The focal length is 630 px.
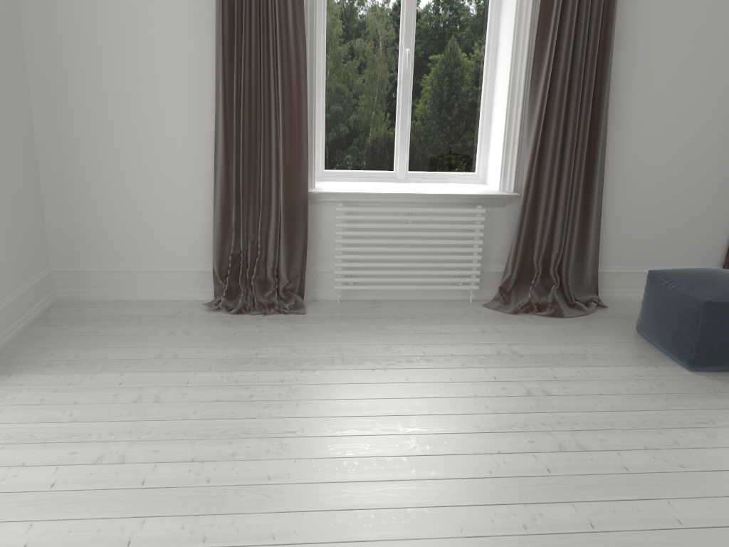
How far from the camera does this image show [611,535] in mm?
1906

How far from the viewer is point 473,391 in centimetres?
278

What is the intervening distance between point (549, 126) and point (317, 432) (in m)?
2.25

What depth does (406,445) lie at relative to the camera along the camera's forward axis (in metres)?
2.35

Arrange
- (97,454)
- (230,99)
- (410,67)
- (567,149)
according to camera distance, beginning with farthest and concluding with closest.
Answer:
(410,67)
(567,149)
(230,99)
(97,454)

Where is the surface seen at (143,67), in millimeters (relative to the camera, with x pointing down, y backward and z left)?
(-1116, -3418, 1197)

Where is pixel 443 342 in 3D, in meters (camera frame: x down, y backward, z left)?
(0.36, -3.30, -0.41)

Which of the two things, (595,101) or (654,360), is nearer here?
(654,360)

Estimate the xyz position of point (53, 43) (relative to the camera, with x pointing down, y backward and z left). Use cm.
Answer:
(-122, -334, 164)

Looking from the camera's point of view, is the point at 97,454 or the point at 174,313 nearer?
the point at 97,454

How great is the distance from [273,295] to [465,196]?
4.17ft

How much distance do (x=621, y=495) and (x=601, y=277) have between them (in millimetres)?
2158

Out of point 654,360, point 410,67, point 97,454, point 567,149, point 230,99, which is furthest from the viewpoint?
point 410,67

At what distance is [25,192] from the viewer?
3356mm

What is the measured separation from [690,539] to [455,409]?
0.97 meters

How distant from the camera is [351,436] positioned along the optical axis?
2392 millimetres

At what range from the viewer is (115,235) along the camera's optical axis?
367 cm

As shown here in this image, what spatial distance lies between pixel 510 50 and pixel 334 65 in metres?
1.04

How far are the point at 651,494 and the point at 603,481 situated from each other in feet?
0.50

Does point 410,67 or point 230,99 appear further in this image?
point 410,67

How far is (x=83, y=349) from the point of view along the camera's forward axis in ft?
10.1

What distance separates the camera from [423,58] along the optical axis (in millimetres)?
3881

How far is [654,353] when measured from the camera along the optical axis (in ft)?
10.6
